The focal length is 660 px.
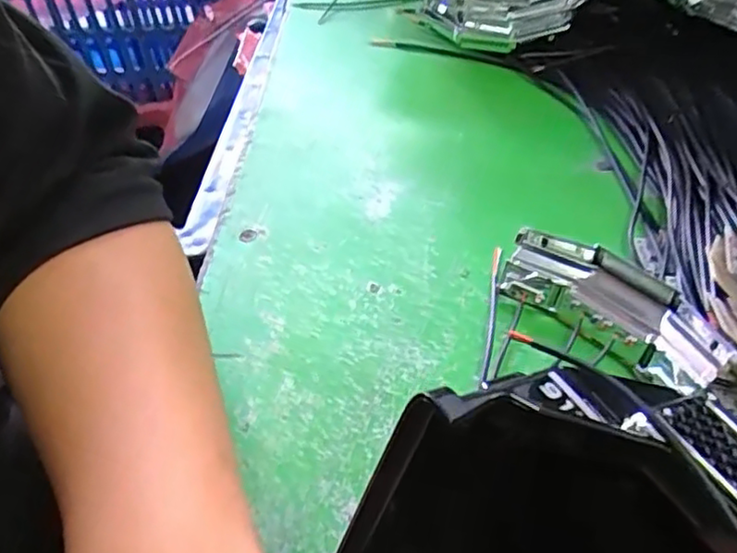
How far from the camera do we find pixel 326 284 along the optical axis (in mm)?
328

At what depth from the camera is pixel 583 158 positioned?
0.38 metres

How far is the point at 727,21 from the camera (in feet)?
1.35

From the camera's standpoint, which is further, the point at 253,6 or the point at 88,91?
the point at 253,6

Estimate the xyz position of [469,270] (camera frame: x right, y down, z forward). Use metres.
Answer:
(0.050, -0.003, 0.329)

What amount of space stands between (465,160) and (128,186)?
7.52 inches

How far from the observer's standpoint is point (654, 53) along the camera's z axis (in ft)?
1.41

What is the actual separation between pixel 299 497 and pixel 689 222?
0.23m

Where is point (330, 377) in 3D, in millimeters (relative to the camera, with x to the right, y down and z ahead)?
(-17, 45, 290)

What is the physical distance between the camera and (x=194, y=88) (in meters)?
0.96

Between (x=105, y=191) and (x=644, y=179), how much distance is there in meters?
0.27

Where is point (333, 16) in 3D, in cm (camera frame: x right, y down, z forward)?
(-2.9, -21.1, 53.6)

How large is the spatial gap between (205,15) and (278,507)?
2.805ft

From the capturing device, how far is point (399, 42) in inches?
18.92

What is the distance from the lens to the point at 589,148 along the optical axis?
15.21 inches

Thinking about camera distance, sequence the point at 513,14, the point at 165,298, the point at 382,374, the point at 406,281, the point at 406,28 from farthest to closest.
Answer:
the point at 406,28 → the point at 513,14 → the point at 406,281 → the point at 382,374 → the point at 165,298

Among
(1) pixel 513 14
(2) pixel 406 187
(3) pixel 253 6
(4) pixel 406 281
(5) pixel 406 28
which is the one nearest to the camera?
(4) pixel 406 281

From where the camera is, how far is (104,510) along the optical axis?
17.8 cm

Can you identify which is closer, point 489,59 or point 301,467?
point 301,467

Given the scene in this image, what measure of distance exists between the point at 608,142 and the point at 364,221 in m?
0.15

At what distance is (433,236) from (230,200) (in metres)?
0.12

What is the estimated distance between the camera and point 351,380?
28.9cm

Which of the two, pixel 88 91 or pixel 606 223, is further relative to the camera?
pixel 606 223
